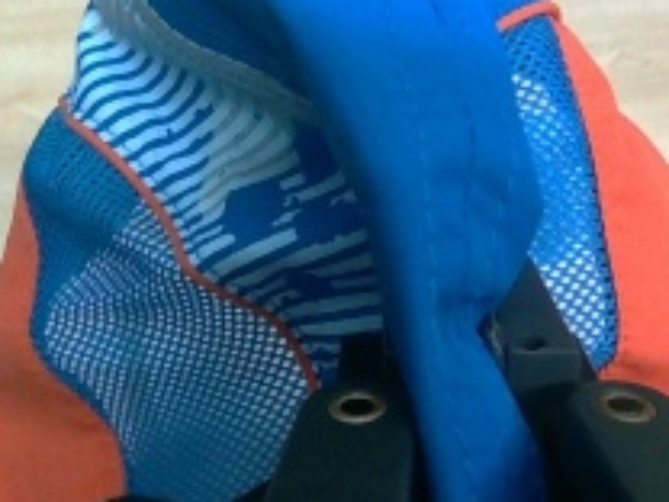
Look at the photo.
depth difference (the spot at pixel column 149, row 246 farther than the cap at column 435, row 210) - 1.3 in.
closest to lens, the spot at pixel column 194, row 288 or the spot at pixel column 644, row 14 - The spot at pixel column 194, row 288.
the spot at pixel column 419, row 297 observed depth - 3.0 in.
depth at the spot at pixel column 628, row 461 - 2.5 in.
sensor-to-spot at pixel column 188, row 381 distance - 4.3 in.
